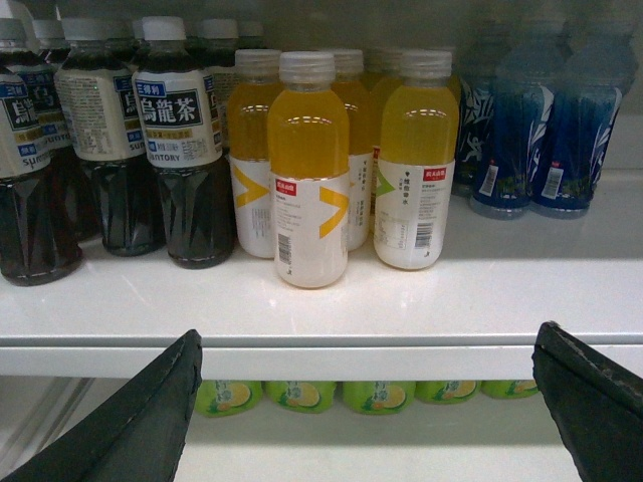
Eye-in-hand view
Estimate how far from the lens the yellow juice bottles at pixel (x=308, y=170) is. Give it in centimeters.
29.2 centimeters from the camera.

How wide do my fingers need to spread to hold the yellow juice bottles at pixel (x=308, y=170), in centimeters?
Close to 5.9 centimeters.

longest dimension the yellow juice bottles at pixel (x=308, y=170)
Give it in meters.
0.182 meters.

